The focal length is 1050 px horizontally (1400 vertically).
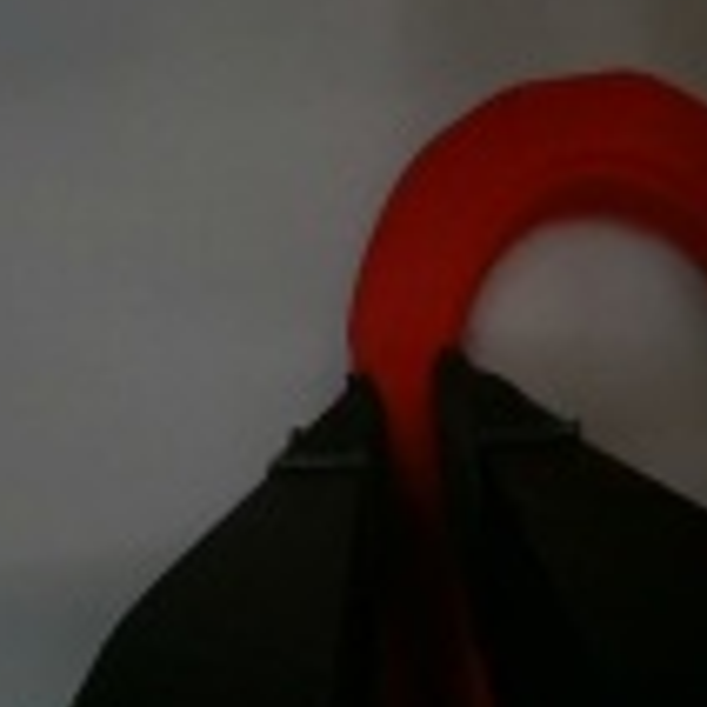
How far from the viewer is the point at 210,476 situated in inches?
5.90

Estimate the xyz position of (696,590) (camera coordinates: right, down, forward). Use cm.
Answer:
(2.8, 1.5, 8.6)

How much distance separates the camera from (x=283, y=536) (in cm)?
10.3

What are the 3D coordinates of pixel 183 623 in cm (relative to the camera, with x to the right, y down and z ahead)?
(-1.4, 1.7, 8.9)

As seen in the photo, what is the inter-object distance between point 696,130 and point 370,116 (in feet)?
0.155

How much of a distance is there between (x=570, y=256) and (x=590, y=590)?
0.066 meters

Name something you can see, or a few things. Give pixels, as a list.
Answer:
- white cutting board (103, 216)
- red dough ring (683, 270)

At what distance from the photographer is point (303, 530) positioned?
4.10 inches

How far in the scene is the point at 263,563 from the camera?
0.322 feet

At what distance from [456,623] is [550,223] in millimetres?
45

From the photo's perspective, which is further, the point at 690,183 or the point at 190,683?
the point at 690,183

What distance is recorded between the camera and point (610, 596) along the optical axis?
8.7 cm

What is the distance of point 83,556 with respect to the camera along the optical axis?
0.494ft

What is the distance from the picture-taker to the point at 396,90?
156 mm

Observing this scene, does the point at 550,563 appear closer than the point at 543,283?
Yes

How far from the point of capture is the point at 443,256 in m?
0.141

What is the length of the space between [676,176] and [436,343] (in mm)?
37
